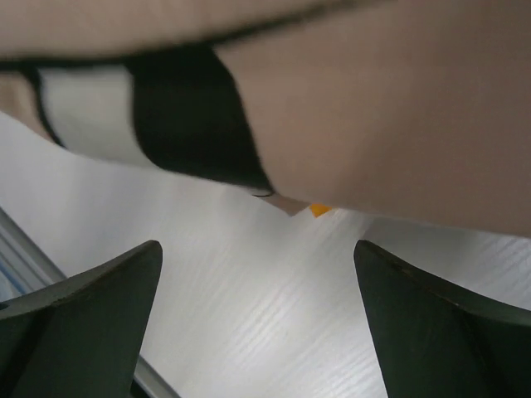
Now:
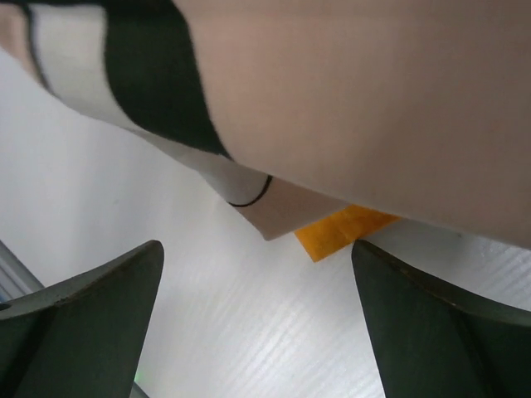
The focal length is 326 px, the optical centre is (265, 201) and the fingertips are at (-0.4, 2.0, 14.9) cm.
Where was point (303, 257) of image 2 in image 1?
[304, 220]
